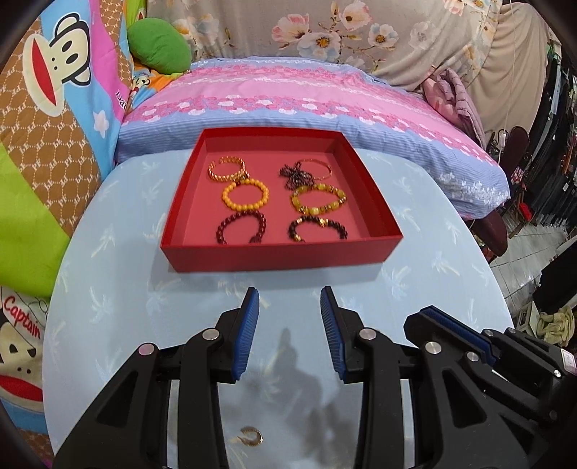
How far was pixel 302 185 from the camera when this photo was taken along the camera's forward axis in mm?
306

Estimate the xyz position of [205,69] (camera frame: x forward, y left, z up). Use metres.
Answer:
(0.690, 0.351, 0.691)

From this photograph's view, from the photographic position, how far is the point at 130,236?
0.762ft

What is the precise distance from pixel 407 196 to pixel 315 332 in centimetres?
27.6

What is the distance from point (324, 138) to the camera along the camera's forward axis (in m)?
0.36

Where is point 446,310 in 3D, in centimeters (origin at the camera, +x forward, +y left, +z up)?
(21.1, -19.5, -9.3)

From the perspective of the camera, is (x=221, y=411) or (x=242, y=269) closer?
(x=221, y=411)

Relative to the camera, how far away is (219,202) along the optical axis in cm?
28.2

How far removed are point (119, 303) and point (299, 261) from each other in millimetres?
201

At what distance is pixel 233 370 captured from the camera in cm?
6.4

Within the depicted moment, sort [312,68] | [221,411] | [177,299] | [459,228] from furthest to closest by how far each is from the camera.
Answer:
[312,68], [459,228], [177,299], [221,411]

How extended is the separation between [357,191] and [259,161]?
6.44 inches

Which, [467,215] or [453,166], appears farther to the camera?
[467,215]

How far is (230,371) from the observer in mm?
64

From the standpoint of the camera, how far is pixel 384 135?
0.44m

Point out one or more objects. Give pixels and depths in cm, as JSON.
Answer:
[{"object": "red tray", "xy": [277, 257], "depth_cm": 20.6}]

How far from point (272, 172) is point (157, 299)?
0.789ft

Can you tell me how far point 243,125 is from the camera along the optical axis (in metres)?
0.39
